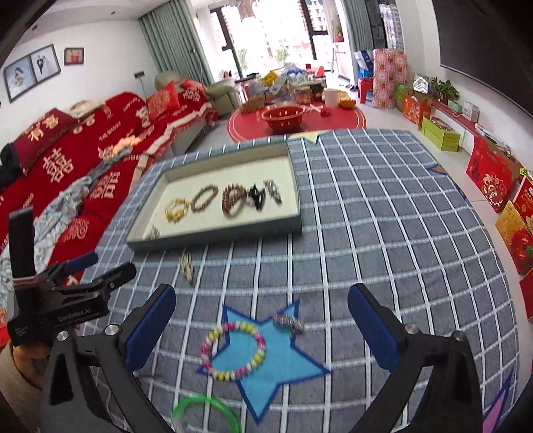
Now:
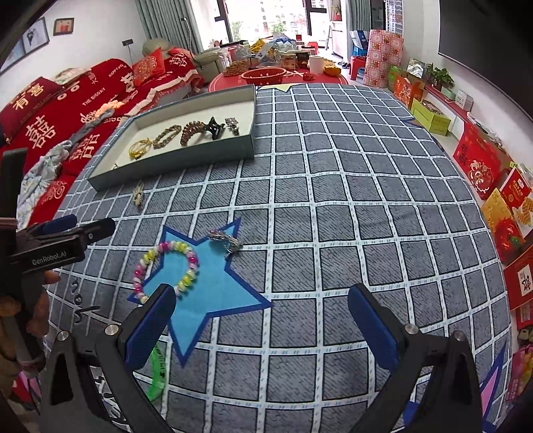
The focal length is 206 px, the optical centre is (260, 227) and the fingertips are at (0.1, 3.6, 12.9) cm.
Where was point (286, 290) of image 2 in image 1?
[343, 359]
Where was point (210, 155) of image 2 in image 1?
[259, 230]
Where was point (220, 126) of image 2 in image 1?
[261, 192]
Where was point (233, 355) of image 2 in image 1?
[302, 412]
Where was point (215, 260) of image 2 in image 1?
[280, 339]
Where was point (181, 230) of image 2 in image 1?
[243, 311]
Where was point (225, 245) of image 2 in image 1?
[289, 327]
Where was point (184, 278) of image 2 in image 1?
[255, 357]
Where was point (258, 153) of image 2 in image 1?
[304, 226]
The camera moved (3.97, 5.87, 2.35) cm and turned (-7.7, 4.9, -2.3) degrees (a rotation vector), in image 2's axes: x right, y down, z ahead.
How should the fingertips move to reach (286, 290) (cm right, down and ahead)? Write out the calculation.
In image 1: (343, 359)
Lens distortion: too large to triangulate
Depth by eye ~ 15.4 cm
Right of the camera ~ 2.0 cm
Down from the camera ~ 4.9 cm
From the fingertips = (right, down, depth) - fingertips = (2.0, 4.9, 15.4) - (0.1, 3.6, 12.9) = (1.9, 1.3, 2.5) cm
If I closed now, would that point be between the fingertips? no
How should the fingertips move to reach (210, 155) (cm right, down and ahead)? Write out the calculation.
In image 1: (259, 230)
Lens distortion: too large to triangulate
Depth by eye ~ 23.9 cm
Right of the camera ~ -6.2 cm
Down from the camera ~ -9.0 cm
From the fingertips = (right, down, depth) - fingertips = (-6.2, -9.0, 23.9) - (0.1, 3.6, 12.9) = (-6.3, -12.6, 11.0) cm
If I closed now, would that point be between the fingertips? no
